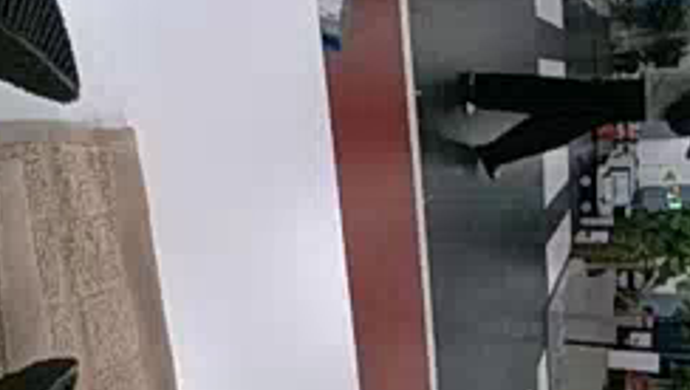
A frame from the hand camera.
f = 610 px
**When you look at this photo, can you tell me which of the two, pixel [434, 60] or pixel [552, 66], is positioned farther away from the camera that took it?
A: pixel [434, 60]
B: pixel [552, 66]**
B

**what is distance between pixel [456, 142] and pixel [487, 77]
A: 0.6 meters
B: 0.3 meters**
A

**Quick one: depth of pixel [482, 354]?
A: 8.3 meters
B: 4.0 meters**
B

**What is the distance between the camera and pixel [487, 77]?
A: 2.0 meters
B: 3.9 meters**
B

**Of pixel [349, 117] and pixel [626, 29], which lies nearer to the camera?
A: pixel [349, 117]
B: pixel [626, 29]**
A

**Tell me the distance between the camera and pixel [456, 142].
A: 1.3 meters
B: 2.2 meters
C: 3.6 meters**
C

